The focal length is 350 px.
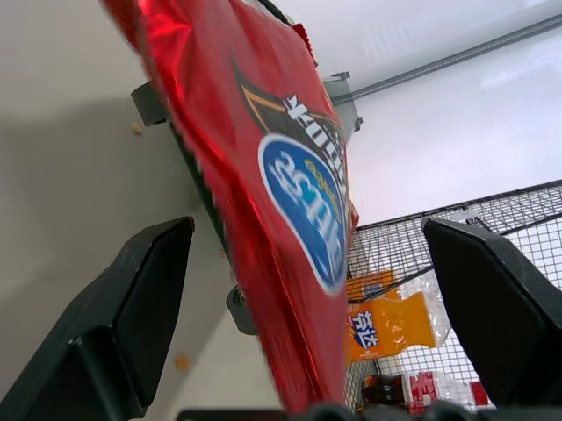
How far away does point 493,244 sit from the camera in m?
0.077

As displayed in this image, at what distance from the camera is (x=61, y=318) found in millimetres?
62

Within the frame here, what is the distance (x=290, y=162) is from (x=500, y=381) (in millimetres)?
77

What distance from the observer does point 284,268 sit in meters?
0.074

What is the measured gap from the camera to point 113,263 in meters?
0.073

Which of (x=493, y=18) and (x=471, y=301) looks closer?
(x=471, y=301)

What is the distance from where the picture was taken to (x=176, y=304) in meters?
0.091

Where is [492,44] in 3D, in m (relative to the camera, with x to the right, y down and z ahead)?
(0.517, -0.412, 0.837)

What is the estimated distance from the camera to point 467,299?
8.2cm

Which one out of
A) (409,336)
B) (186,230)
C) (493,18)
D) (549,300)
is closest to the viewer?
(549,300)

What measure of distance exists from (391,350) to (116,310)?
13.90 inches

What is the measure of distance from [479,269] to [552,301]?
0.015 metres

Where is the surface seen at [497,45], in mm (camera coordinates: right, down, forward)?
(529, -410, 836)

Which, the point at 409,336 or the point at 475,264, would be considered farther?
the point at 409,336

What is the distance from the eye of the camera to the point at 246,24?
12.8 cm

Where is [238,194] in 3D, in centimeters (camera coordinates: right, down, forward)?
(-0.9, -0.4, 7.4)

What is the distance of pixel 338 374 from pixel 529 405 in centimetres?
3.8

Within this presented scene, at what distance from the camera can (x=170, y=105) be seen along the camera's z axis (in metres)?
0.073

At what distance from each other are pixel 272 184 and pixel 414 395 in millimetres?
495

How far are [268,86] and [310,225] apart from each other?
0.179ft

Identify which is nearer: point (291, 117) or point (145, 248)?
point (145, 248)

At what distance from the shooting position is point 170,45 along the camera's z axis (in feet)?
0.245

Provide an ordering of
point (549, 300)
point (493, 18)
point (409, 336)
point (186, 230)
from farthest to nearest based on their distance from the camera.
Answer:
1. point (493, 18)
2. point (409, 336)
3. point (186, 230)
4. point (549, 300)
